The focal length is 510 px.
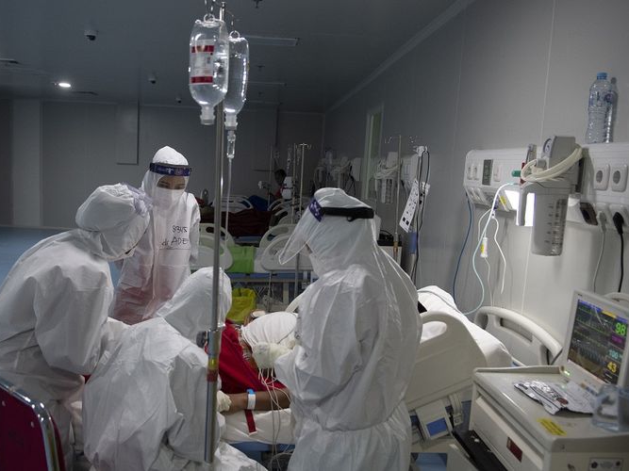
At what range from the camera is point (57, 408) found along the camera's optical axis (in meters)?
2.04

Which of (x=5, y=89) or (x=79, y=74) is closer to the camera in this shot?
(x=79, y=74)

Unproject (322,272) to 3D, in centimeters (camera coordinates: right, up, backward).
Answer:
(3, -15, -199)

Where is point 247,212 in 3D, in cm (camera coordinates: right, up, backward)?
(-85, 29, -643)

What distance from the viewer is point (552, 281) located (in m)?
2.19

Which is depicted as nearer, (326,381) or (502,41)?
(326,381)

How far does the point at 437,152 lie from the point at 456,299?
1.07 metres

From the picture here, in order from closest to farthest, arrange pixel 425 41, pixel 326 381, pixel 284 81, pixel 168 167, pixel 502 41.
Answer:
pixel 326 381, pixel 502 41, pixel 168 167, pixel 425 41, pixel 284 81

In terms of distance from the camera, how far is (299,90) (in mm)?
7505

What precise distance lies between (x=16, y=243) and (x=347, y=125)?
19.4 feet

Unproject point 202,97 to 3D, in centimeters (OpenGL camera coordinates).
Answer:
(-26, 31, -116)

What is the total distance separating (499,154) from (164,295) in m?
2.22

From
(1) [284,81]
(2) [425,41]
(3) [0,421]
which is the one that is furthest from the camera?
(1) [284,81]

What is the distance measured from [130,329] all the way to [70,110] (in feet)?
31.5

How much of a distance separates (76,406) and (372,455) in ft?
4.25

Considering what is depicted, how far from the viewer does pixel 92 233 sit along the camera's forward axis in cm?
215

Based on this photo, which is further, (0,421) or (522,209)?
(522,209)

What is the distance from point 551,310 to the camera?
2.20 meters

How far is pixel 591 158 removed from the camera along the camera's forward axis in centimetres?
180

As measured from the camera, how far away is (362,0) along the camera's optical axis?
3.32 metres

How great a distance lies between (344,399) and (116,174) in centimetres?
948

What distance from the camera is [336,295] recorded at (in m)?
1.78

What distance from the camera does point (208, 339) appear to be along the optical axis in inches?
48.4
